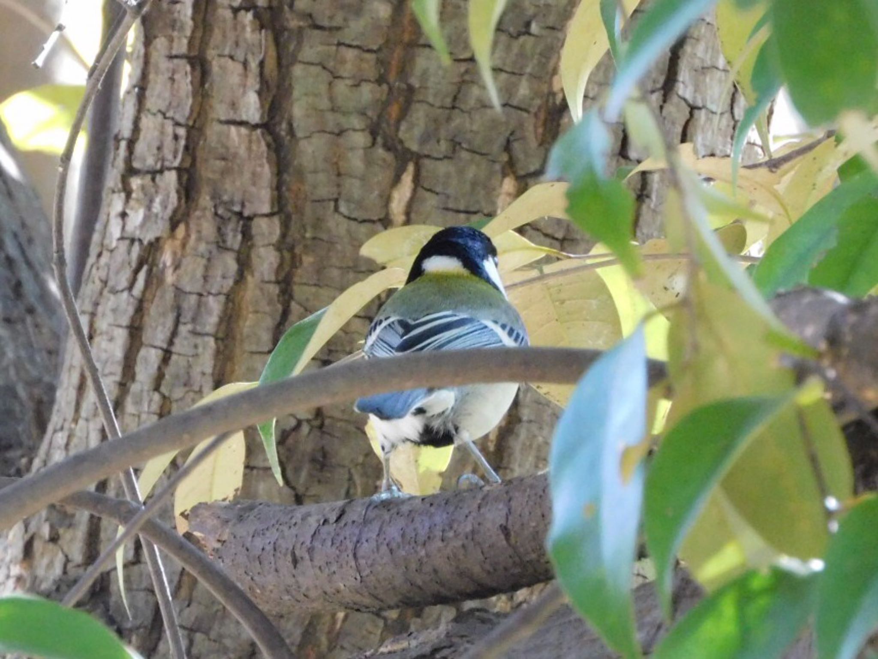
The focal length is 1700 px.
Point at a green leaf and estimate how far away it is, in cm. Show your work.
Location: (696, 473)
Edges: (660, 597), (738, 399)
Size in pixels = sqrt((738 - 660)^2 + (597 - 399)^2) = 213 px
Physical size ≈ 5.4 cm
Distance = focal length * physical size / size in pixels = 1700 * 5.4 / 213 = 43.1 cm
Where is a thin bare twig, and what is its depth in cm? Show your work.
Location: (140, 520)
Edges: (63, 603), (225, 432)
Size in pixels = sqrt((225 - 63)^2 + (603 - 432)^2) = 236 px
Physical size ≈ 8.2 cm
Distance = focal length * physical size / size in pixels = 1700 * 8.2 / 236 = 59.1 cm
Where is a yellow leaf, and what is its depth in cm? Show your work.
Location: (768, 458)
Edges: (702, 277), (776, 556)
Size in pixels = sqrt((776 - 702)^2 + (556 - 277)^2) = 289 px
Physical size ≈ 7.7 cm
Distance = focal length * physical size / size in pixels = 1700 * 7.7 / 289 = 45.3 cm
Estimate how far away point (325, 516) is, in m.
0.829
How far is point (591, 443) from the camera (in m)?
0.421
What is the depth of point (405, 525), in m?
0.785
